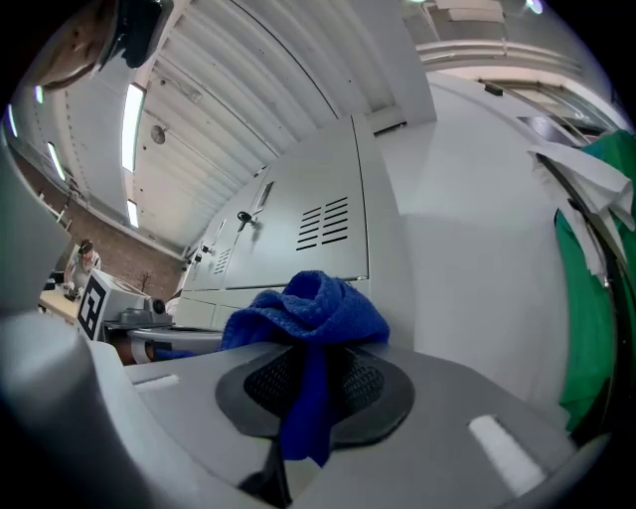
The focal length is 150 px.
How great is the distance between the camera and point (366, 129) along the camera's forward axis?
8.53 inches

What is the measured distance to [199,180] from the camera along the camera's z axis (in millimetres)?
1647

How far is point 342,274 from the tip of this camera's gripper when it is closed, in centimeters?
5.1

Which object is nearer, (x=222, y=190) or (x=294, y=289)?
(x=294, y=289)

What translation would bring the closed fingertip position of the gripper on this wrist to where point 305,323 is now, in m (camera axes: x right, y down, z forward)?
(0.001, -0.018, -0.033)

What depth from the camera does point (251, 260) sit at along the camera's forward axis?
0.763 ft

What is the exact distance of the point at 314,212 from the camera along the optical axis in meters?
0.19

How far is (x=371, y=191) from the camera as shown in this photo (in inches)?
5.85

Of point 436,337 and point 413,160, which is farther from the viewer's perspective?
point 413,160

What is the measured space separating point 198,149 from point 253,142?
73.2cm

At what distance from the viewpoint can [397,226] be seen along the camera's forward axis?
0.12 m

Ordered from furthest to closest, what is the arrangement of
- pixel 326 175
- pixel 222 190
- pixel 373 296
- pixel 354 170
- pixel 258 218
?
pixel 222 190 > pixel 258 218 > pixel 326 175 > pixel 354 170 > pixel 373 296

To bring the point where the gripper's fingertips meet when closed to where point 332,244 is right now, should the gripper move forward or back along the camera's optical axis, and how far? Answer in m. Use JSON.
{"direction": "forward", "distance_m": 0.042}

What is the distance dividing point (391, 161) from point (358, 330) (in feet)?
3.33

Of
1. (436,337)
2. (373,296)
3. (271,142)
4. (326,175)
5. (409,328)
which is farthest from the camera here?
(271,142)

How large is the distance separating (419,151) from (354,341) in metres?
1.05

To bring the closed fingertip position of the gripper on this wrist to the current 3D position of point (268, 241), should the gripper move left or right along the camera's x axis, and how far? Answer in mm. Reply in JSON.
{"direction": "left", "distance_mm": 69}

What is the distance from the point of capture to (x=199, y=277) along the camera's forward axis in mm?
422

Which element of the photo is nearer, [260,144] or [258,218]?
[258,218]

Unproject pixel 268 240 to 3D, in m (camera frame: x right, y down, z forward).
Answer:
(-0.076, -0.025, 0.226)

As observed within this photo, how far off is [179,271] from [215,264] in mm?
5007

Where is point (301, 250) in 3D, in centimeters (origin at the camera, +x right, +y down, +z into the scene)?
(-1.9, -0.7, 17.2)

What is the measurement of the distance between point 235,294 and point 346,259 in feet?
0.64

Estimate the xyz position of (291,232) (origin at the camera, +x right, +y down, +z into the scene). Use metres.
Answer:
(-0.035, -0.032, 0.200)

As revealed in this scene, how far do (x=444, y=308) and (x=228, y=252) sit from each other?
626 mm

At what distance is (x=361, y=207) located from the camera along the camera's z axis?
0.483ft

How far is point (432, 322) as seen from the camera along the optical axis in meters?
0.37
